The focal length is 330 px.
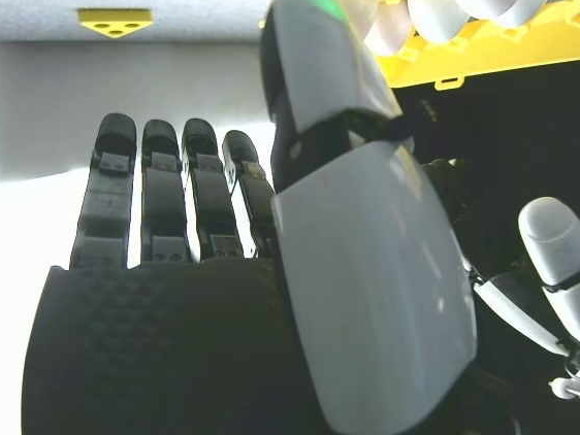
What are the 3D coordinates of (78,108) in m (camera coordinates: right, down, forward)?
(-0.217, -0.112, 0.330)

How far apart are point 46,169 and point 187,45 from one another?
20.4 centimetres

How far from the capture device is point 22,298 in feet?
1.09

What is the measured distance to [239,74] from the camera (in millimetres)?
413

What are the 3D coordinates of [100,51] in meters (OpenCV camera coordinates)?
(-0.195, -0.172, 0.332)

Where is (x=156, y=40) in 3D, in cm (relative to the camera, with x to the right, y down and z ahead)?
(-14.4, -19.1, 35.1)

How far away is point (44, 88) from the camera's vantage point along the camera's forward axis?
312 mm

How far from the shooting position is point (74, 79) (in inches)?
12.76

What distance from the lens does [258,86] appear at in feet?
1.40

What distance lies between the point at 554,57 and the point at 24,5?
39.9cm

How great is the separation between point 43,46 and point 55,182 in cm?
13.2

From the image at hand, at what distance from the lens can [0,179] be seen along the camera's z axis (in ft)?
1.00

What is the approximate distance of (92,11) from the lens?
253mm

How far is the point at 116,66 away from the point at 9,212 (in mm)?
185

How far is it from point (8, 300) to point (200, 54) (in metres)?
0.34

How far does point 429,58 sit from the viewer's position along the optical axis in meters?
0.31

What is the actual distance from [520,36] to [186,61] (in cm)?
32.8

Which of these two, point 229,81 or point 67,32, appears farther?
point 229,81

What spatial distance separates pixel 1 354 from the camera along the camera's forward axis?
328 millimetres
